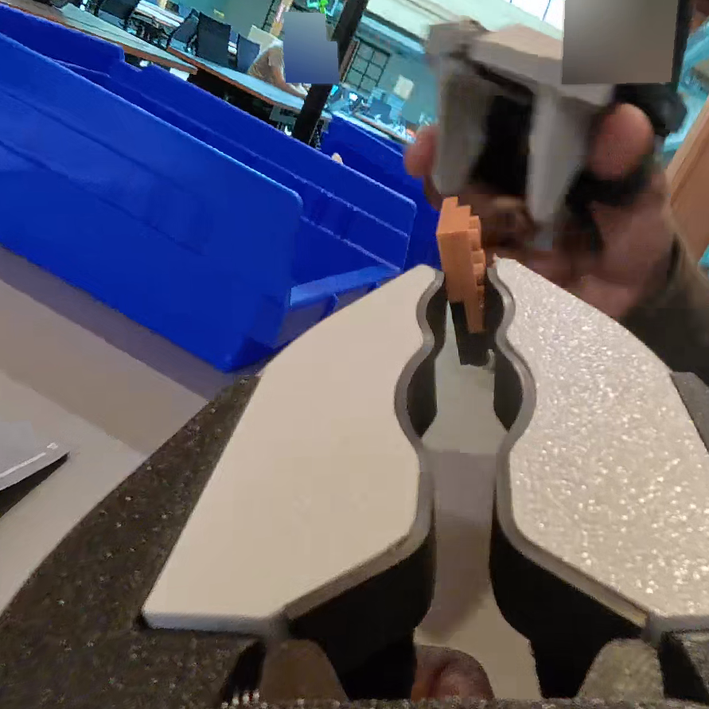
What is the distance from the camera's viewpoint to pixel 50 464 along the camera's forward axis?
232mm

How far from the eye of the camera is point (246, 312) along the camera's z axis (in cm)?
33.1

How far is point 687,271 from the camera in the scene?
307 millimetres

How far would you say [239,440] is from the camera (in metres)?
0.09

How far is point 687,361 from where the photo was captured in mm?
321

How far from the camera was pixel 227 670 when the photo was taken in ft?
0.21

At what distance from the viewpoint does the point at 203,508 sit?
0.08 metres

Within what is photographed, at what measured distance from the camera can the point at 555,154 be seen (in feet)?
0.69

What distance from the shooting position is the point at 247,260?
12.64 inches
